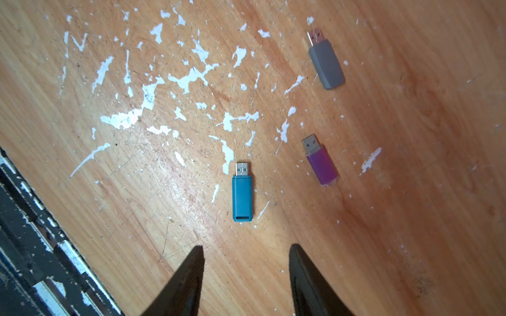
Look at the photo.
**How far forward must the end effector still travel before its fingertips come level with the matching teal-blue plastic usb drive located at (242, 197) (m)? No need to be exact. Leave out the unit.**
0.08

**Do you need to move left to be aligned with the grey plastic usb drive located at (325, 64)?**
No.

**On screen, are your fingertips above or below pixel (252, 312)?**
Above.

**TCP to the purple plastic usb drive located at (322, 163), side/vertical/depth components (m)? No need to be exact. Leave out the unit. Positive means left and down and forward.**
(-0.07, +0.00, +0.09)

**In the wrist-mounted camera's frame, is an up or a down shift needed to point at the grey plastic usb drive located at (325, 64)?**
up

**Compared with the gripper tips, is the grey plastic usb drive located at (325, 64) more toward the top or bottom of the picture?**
Top.

